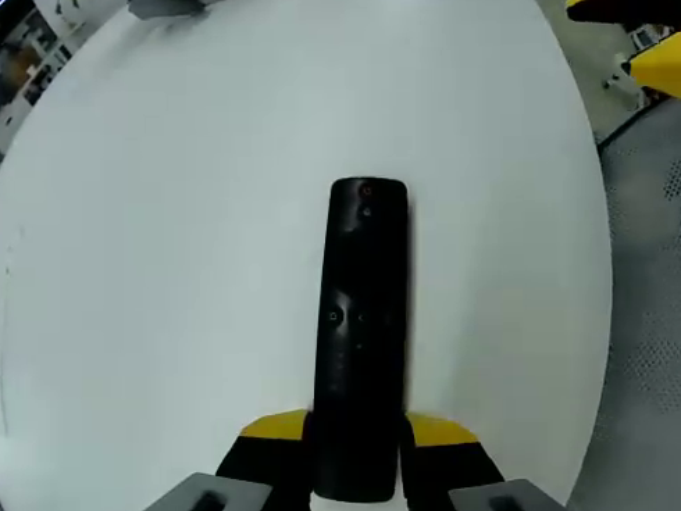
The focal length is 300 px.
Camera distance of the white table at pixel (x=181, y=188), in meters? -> roughly 0.170 meters
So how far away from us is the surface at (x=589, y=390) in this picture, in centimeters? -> roughly 10.5 centimeters
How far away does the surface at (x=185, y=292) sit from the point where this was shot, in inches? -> roughly 5.8 inches
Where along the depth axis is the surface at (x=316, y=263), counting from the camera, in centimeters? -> roughly 14.5 centimeters
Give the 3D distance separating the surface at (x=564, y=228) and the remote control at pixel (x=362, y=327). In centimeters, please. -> roughly 13.3 centimeters
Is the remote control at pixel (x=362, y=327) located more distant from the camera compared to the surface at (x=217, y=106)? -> no
